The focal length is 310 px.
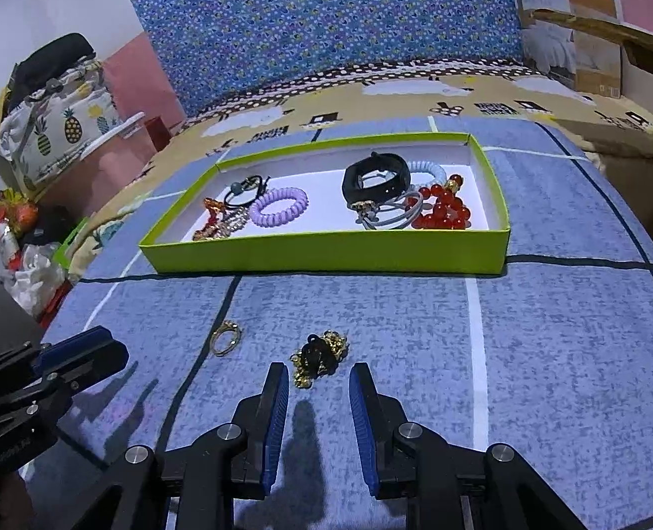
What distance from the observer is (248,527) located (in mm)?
92

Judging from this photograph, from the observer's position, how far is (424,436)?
0.070m

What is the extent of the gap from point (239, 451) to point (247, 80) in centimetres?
151.8

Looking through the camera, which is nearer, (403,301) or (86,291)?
(403,301)

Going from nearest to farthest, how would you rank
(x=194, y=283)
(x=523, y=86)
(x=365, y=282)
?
(x=365, y=282) → (x=194, y=283) → (x=523, y=86)

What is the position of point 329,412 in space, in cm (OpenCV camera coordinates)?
(0.2, 6.7, 12.9)

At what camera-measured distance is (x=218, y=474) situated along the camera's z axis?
0.184 ft

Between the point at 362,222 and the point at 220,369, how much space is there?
0.138m

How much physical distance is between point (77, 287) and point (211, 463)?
348 millimetres

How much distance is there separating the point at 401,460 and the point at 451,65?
4.500 ft

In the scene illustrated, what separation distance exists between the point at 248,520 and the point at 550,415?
141 mm

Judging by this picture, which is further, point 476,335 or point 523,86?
point 523,86

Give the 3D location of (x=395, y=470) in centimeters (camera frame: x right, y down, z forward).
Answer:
(1.8, 5.0, 6.2)

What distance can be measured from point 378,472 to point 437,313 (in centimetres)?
10.6

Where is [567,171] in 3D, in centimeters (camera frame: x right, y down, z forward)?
(23.7, -9.9, 22.5)

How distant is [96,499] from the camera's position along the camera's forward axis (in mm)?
39

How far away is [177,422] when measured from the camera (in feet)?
0.449

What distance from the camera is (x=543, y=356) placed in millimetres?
119

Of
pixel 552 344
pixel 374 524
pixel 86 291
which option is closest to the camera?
pixel 374 524

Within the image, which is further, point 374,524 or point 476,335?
point 476,335

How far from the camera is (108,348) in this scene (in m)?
0.131

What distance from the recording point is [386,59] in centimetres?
112.1

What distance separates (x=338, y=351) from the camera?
0.489 ft
